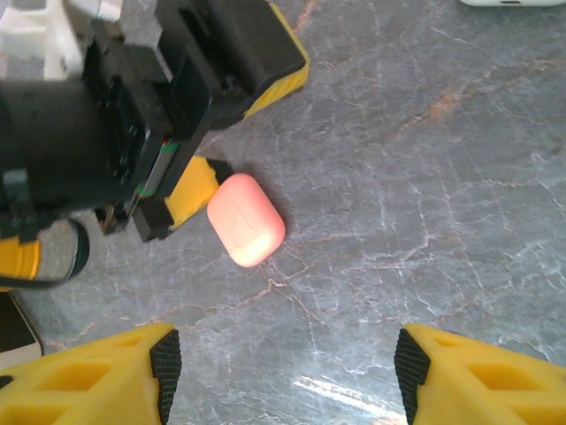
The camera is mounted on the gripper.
* **the pink case aperture needed:** 4.3 cm
* **the pink case range from camera:** 22.3 cm
